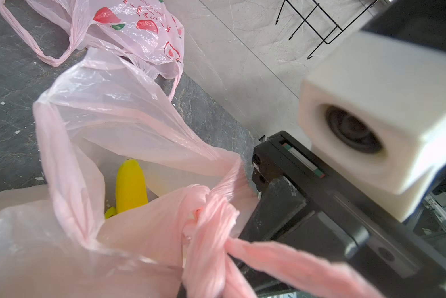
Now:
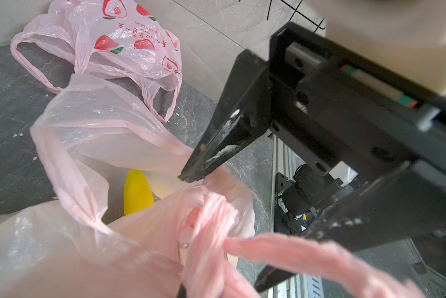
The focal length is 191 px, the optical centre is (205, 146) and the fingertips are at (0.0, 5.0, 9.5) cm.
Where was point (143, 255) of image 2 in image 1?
[141, 264]
